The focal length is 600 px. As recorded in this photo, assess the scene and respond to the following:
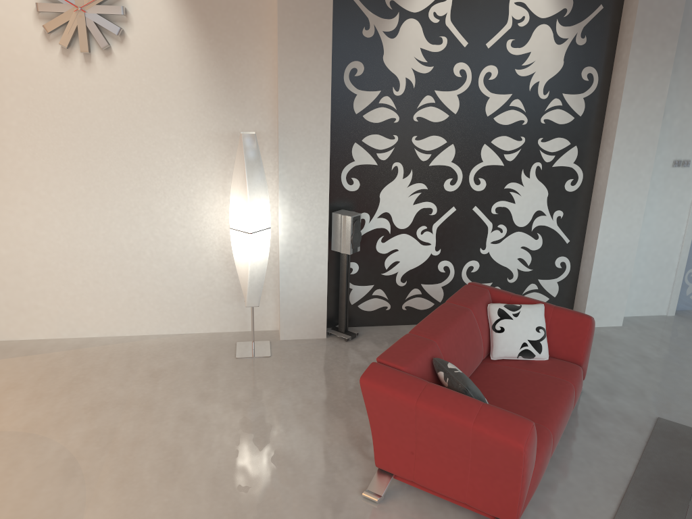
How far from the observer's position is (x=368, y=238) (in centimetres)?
519

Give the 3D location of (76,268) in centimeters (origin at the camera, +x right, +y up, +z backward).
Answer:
(-221, -7, -490)

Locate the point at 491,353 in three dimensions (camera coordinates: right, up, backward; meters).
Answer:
(1.00, -0.65, -4.14)

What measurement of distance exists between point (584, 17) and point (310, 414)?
149 inches

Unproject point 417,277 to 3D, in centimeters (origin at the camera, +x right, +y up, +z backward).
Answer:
(65, -16, -538)

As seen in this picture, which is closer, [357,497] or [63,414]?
[357,497]

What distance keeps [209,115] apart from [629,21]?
3.42m

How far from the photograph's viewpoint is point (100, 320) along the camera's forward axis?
200 inches

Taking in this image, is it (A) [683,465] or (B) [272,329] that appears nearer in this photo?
(A) [683,465]

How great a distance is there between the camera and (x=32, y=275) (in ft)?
16.0

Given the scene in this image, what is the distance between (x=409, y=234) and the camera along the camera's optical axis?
17.2 ft

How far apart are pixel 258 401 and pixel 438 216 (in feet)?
7.27

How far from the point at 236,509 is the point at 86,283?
8.48 ft

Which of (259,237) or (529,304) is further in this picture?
(259,237)

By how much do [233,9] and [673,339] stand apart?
4674mm

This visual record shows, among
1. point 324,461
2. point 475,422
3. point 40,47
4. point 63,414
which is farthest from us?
point 40,47

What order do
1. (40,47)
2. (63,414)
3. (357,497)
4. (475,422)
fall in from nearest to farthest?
(475,422) < (357,497) < (63,414) < (40,47)

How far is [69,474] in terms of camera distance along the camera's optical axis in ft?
11.4

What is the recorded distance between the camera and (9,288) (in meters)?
4.87

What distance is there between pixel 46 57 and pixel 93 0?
22.0 inches

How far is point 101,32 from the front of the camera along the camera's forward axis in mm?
4363

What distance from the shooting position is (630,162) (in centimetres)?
510

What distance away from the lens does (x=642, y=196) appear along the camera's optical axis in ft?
17.1
